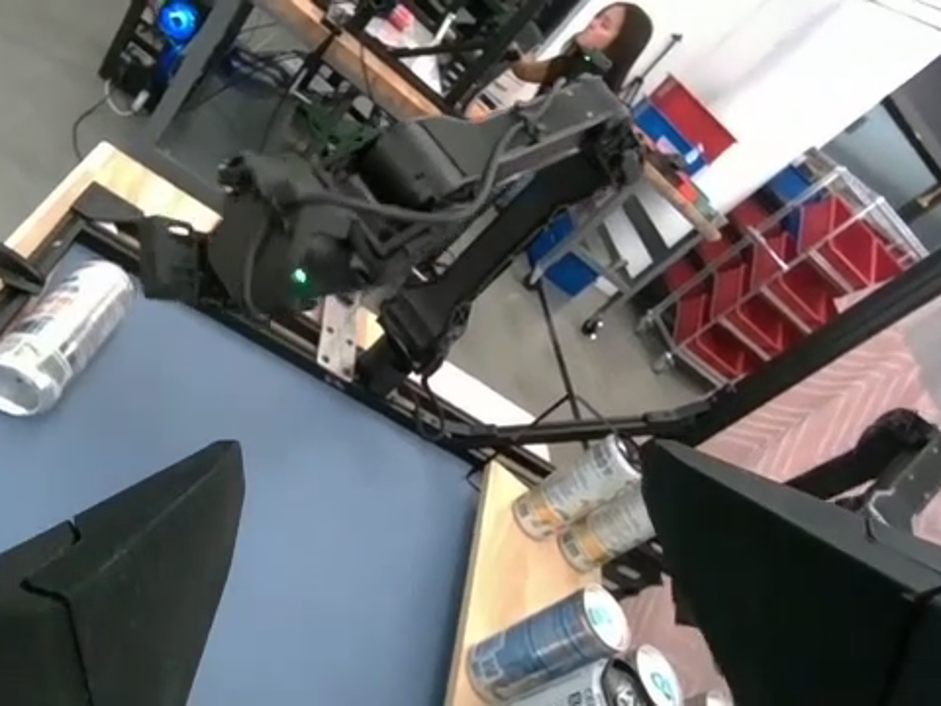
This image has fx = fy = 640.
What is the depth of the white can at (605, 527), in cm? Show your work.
Real size: about 5.4 cm
Opposite edges: (595, 511), (622, 554)
Size in the image = sqrt((622 - 595)^2 + (554 - 511)^2) = 51 px
Distance from the camera = focal length * real size / size in the image = 640 * 5.4 / 51 = 67.8 cm
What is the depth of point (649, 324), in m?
3.817
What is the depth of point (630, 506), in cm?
65.9
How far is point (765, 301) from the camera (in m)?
3.363
